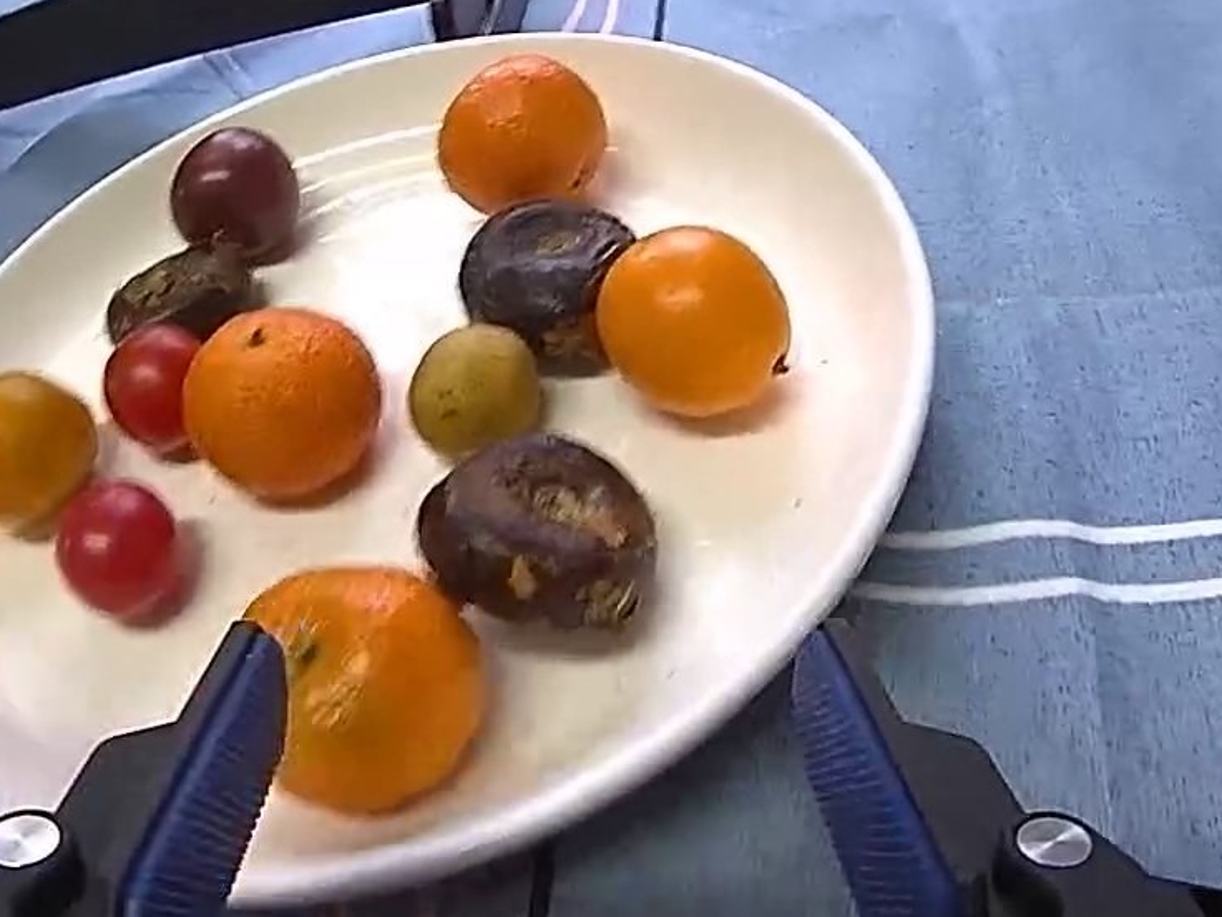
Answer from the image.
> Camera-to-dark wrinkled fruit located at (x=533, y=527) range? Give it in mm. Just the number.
168
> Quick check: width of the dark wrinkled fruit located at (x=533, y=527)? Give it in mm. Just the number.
40
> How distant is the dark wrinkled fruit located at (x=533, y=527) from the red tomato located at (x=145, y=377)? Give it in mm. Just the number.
113
